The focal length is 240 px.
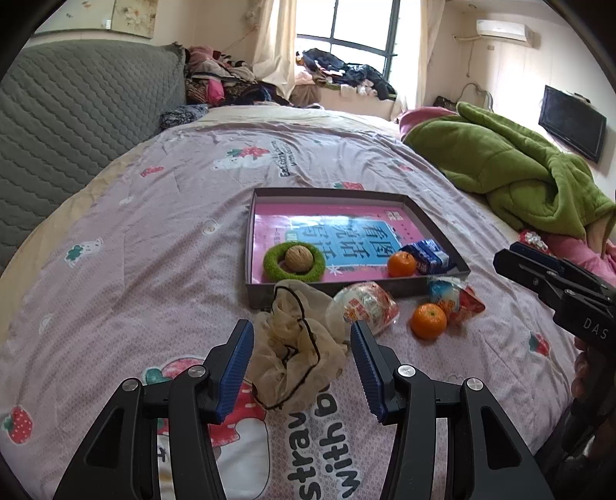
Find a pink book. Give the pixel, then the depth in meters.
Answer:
[347, 235], 0.357 meters

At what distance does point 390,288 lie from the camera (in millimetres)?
262

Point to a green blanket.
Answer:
(501, 165)

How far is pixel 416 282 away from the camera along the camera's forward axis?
263 millimetres

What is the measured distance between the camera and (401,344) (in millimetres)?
222

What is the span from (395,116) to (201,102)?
2.32 meters

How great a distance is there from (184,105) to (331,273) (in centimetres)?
168.7

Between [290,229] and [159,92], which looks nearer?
[290,229]

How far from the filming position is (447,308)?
0.23 metres

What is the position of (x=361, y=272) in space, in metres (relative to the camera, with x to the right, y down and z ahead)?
(0.073, 0.011, 0.300)

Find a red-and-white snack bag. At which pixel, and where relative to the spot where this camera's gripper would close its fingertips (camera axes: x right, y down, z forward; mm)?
[364, 308], offset (53, 4, 72)

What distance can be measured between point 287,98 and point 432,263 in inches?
92.60

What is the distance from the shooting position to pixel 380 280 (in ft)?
0.83

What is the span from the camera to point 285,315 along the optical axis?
197mm

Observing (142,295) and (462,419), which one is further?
(142,295)

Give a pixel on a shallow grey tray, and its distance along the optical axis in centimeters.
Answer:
[331,192], 41.8 centimeters

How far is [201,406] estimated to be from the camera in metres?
0.06

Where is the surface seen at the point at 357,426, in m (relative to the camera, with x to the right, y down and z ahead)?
(0.045, 0.138, 0.163)

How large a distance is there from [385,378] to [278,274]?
0.639ft

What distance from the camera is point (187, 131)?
755mm

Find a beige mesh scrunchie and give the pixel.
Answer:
[297,346]

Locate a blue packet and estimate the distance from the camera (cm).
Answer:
[429,256], 29.7 cm

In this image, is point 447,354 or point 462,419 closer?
point 462,419
